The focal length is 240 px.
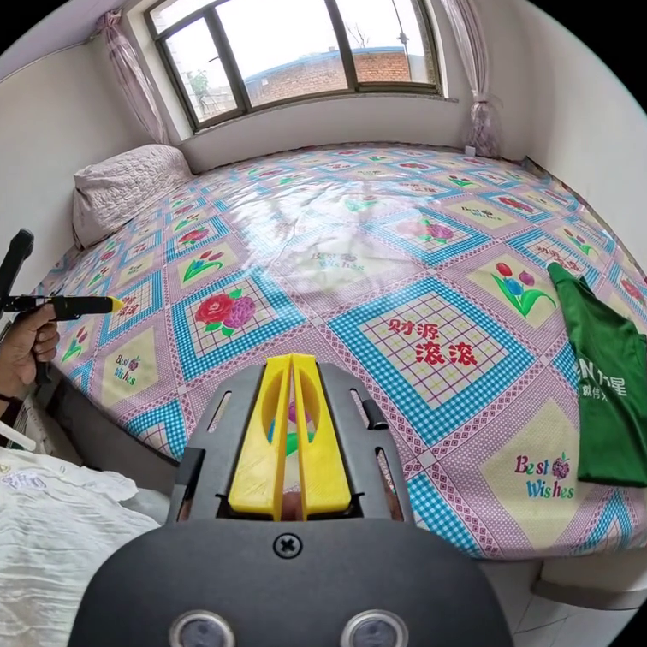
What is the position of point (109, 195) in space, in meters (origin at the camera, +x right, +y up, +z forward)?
(-1.527, 1.043, 1.214)

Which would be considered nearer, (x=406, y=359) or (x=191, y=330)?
(x=406, y=359)

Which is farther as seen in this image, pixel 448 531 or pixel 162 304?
pixel 162 304

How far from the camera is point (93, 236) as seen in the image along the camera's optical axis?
1.275m

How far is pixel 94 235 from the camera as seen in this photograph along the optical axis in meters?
1.272

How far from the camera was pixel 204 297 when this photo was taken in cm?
50.7

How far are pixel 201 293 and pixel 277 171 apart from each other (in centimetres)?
105.3

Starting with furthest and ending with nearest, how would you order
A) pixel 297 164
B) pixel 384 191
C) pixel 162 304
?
pixel 297 164 > pixel 384 191 > pixel 162 304

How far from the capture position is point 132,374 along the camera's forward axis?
394mm

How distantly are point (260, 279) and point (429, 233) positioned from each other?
425mm

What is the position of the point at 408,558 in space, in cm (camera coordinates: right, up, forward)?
(2.2, -5.1, 3.6)

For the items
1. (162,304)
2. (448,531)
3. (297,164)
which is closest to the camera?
(448,531)

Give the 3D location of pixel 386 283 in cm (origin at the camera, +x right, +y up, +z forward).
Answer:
(11.9, 7.6, 45.0)

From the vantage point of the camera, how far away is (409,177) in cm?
88.4

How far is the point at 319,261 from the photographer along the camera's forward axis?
20.73 inches

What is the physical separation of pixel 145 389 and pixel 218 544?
464 millimetres

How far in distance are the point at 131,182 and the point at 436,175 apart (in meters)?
2.048

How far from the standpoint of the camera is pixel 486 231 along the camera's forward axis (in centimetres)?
55.4

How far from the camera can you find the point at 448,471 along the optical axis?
0.232 m

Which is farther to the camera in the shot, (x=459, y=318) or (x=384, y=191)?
(x=384, y=191)

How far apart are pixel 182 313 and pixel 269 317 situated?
222 millimetres

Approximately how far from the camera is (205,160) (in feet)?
5.887

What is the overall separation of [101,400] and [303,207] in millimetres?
796
